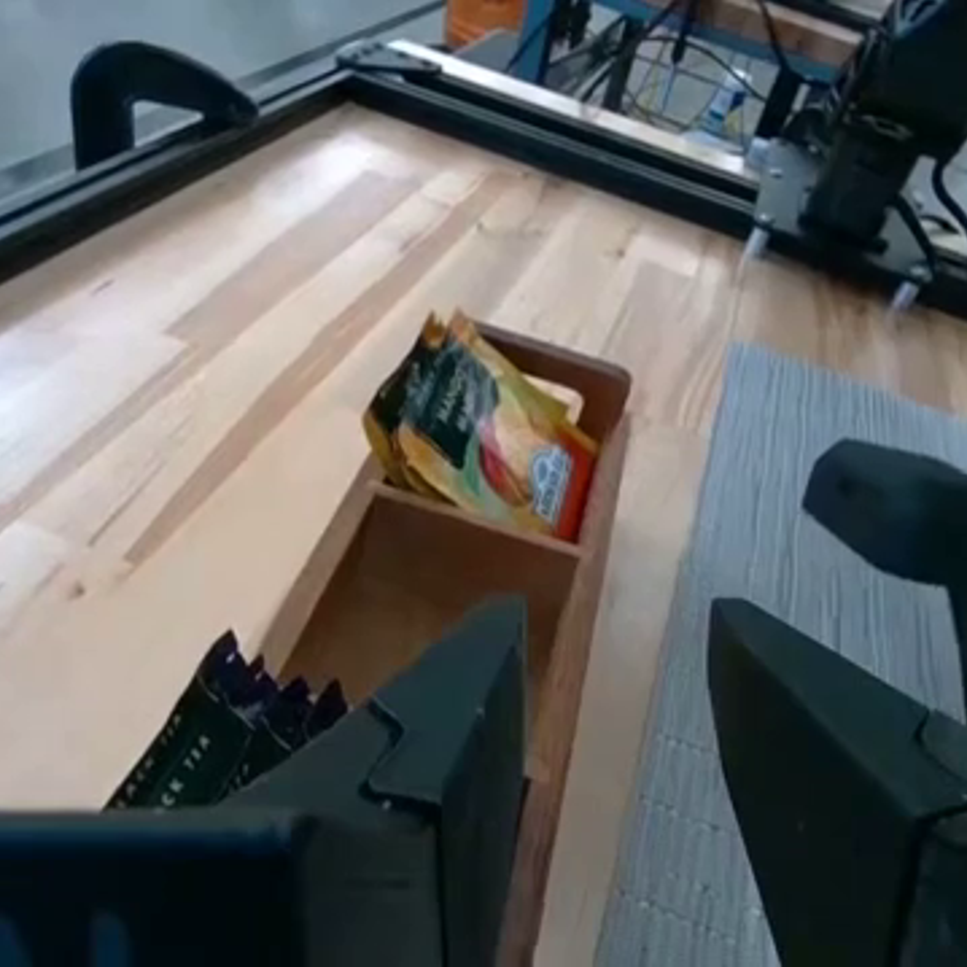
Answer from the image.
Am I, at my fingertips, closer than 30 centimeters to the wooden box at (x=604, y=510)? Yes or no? yes
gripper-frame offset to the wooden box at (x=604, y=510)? 0.5 centimeters to the right, 4.5 centimeters down and 16.2 centimeters forward
